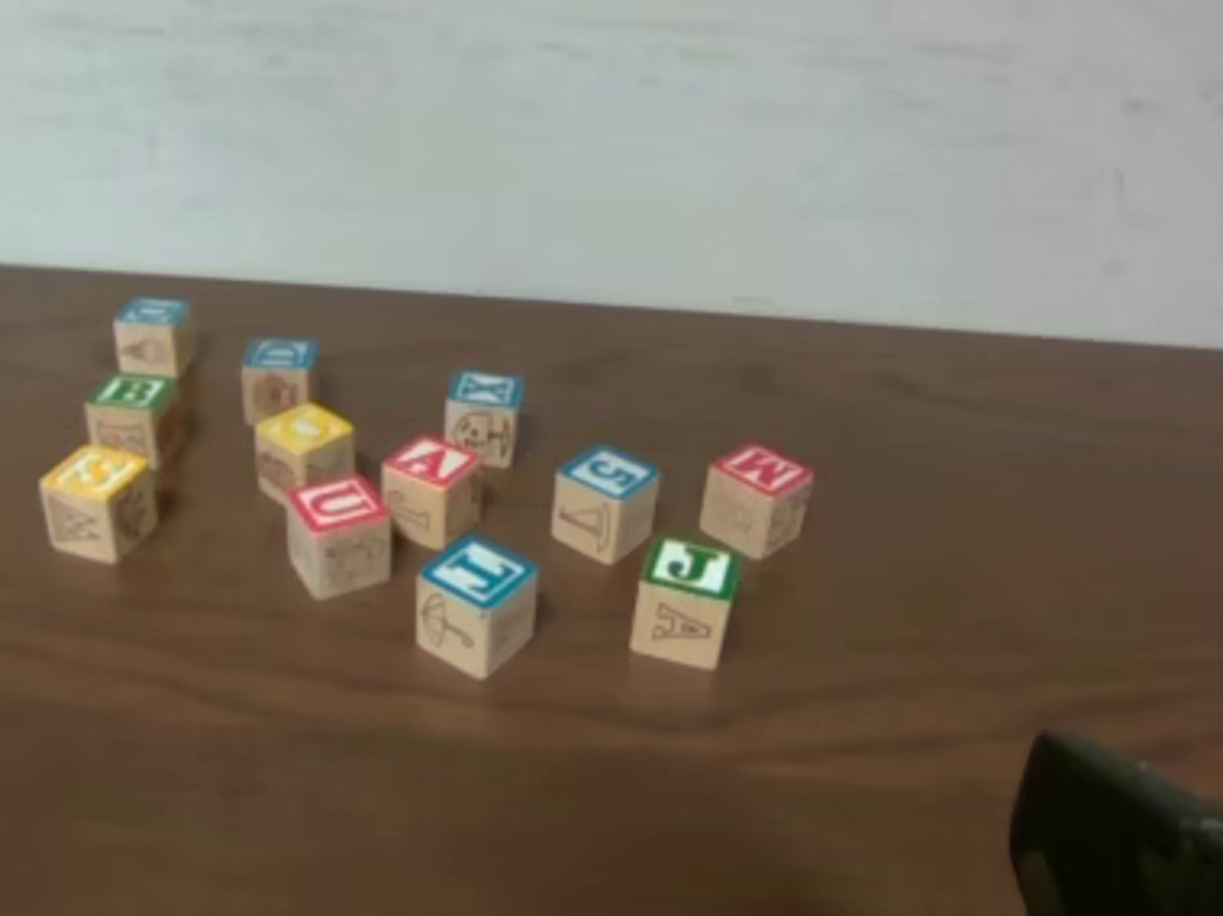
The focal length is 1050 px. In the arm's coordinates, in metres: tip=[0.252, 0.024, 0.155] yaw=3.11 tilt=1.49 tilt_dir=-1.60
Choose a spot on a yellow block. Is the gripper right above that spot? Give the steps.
Yellow block: at (98, 469)
Going straight down, the gripper lands: below the picture
Gap right in the picture ≈ -0.138 m
Gap up in the picture ≈ 0.273 m
Picture right, in the arm's axes = (cos(yaw), sin(yaw)) = (cos(3.11), sin(3.11)) = (-1.000, 0.032)
Picture up, in the arm's axes = (-sin(yaw), cos(yaw)) = (-0.032, -1.000)
Move = gap right · picture right + gap up · picture up = -0.138 · (-1.000, 0.032) + 0.273 · (-0.032, -1.000) = (0.129, -0.277) m
New position = tip + move = (0.252, 0.024) + (0.129, -0.277) = (0.381, -0.253) m
Length of the move = √(0.129² + (-0.277)²) = 0.306 m
Lined up (within 0.02 m)? 0.306 ≥ 0.02, so no
